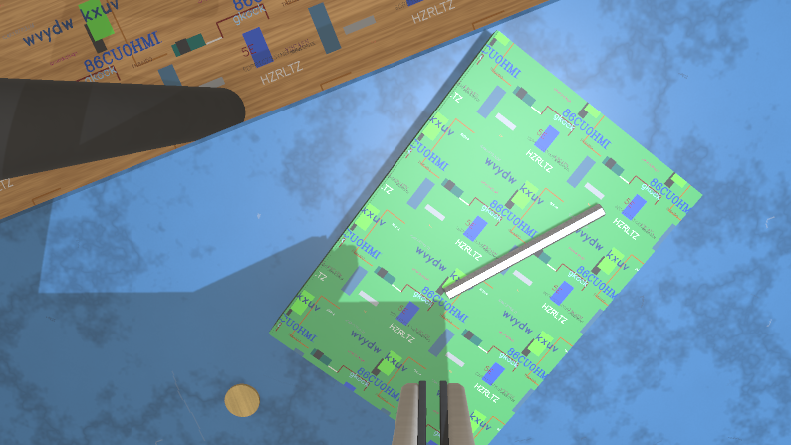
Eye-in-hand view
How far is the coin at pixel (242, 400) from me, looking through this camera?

29.8 centimetres.

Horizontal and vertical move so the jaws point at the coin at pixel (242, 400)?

9.8 centimetres to the left / 12.2 centimetres down.

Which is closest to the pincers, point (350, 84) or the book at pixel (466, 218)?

The book at pixel (466, 218).

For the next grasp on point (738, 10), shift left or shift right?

Right.

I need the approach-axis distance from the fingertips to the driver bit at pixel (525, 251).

12.7 centimetres.

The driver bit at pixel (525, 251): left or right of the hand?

Right.

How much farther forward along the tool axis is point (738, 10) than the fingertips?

17.9 centimetres.

